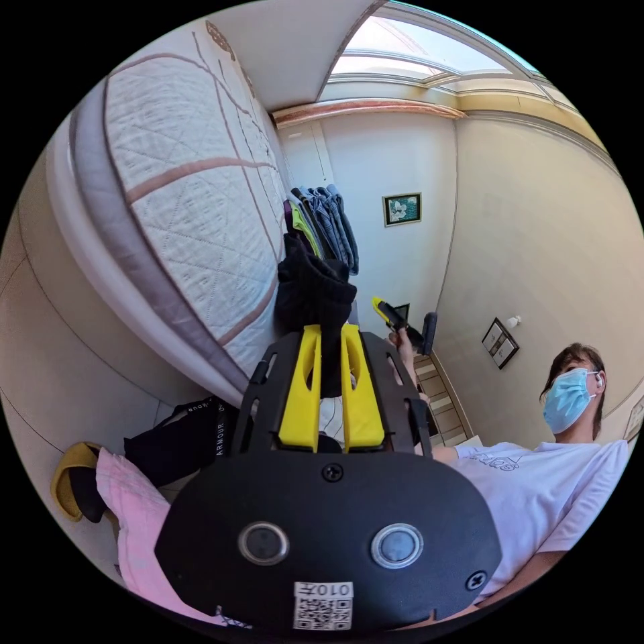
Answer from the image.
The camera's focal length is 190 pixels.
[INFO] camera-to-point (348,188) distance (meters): 2.25
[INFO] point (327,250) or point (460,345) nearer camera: point (327,250)
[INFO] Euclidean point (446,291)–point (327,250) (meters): 4.07
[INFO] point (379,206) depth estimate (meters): 2.49
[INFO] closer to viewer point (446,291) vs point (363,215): point (363,215)
